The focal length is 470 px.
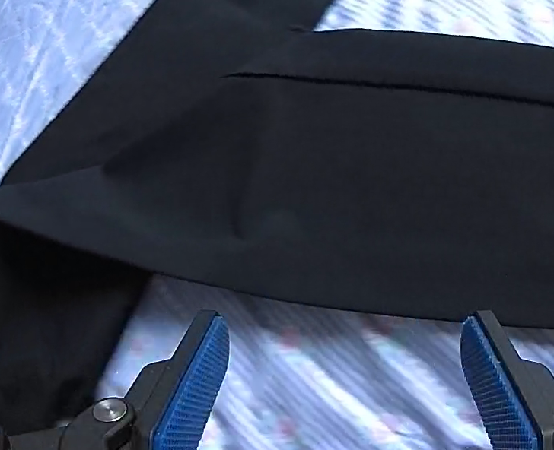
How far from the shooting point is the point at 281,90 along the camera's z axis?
332 millimetres

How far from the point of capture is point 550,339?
23.4 centimetres

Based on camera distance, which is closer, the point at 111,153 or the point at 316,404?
the point at 316,404

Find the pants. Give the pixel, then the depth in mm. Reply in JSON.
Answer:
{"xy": [374, 185], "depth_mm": 283}

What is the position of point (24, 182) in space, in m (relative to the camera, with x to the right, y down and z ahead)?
(-0.269, -0.040, 0.445)

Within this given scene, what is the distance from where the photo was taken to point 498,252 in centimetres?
24.8

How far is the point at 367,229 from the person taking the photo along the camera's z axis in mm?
277

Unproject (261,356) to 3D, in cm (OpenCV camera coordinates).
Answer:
(-1.2, 8.7, 30.2)

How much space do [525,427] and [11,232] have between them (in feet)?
1.518

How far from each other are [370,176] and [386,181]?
0.011 metres

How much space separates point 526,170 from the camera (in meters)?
0.249

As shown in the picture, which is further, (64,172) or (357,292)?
(64,172)

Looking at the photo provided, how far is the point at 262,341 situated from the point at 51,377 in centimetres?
19.3

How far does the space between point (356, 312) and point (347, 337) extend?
0.054 ft

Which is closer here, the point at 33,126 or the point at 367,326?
the point at 367,326

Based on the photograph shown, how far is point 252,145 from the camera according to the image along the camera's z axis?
1.086 feet

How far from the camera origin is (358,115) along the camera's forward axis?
0.300 meters

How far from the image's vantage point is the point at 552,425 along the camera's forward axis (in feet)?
0.224
